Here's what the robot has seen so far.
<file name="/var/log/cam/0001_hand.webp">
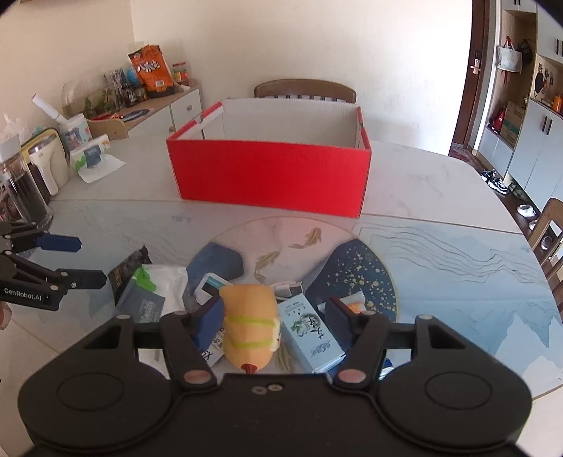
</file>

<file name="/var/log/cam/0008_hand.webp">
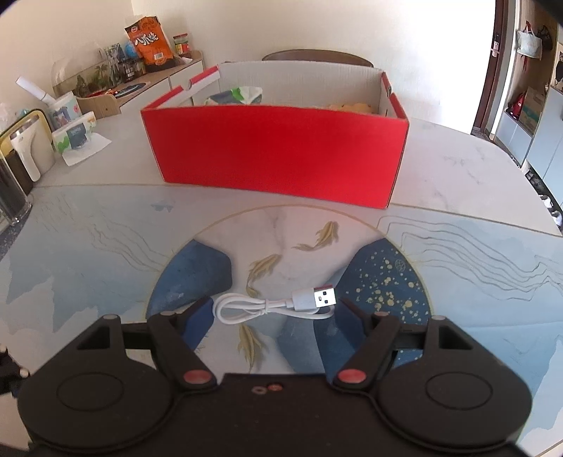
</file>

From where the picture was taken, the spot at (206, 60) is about 95.2 cm away.
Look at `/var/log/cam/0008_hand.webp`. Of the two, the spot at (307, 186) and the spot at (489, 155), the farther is the spot at (489, 155).
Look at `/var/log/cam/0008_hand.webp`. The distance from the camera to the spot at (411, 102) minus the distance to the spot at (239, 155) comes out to 67.0 cm.
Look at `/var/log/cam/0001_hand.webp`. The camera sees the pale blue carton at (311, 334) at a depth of 20.4 cm.
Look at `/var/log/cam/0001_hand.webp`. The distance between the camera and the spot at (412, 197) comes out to 39.3 cm.
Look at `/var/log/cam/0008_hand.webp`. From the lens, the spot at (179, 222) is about 26.9 cm away.
